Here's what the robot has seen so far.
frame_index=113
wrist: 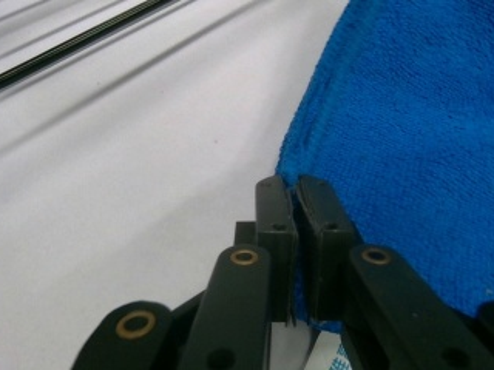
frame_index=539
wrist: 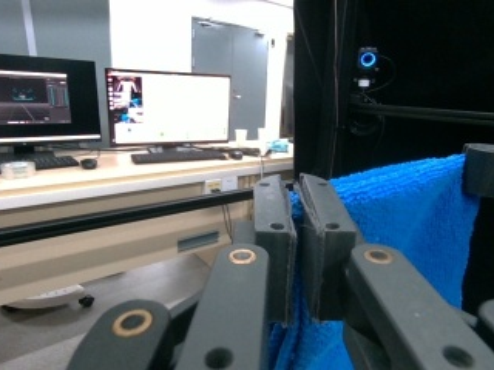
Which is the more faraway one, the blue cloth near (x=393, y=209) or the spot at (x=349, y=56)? spot at (x=349, y=56)
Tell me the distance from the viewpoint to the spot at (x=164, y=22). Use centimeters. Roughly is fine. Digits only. 391
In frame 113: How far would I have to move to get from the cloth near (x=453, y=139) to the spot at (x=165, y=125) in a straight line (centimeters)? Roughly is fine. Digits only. 11
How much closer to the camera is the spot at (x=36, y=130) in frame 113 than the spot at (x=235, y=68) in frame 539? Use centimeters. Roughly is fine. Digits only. 468
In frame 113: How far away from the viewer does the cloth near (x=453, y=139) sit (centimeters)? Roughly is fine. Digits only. 12
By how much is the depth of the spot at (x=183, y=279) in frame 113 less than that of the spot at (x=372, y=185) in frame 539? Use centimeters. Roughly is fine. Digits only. 3
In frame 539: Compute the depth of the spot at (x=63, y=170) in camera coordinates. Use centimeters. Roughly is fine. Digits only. 133
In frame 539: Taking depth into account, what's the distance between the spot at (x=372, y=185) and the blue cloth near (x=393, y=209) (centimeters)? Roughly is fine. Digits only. 2
